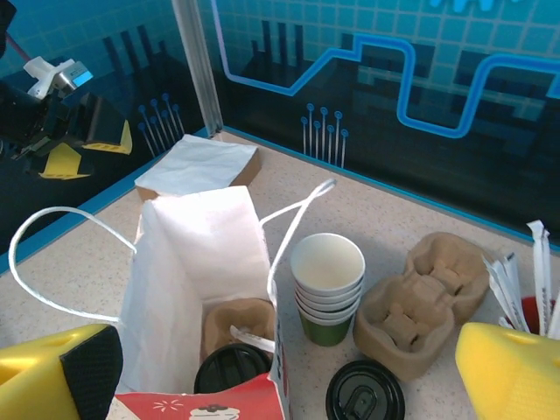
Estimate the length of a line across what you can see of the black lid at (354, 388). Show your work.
True span ≈ 8.7 cm
Endpoints: (327, 388), (401, 388)
Span in the image = 401 - 327 = 74 px
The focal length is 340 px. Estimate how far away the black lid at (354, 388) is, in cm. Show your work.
Distance from the camera = focal length * true span / span in the image = 340 * 8.7 / 74 = 40.0 cm
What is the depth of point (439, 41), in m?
0.544
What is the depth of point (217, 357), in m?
0.378
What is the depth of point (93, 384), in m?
0.082
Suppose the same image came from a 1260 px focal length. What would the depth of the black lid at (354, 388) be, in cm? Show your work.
Distance from the camera = focal length * true span / span in the image = 1260 * 8.7 / 74 = 148.1 cm
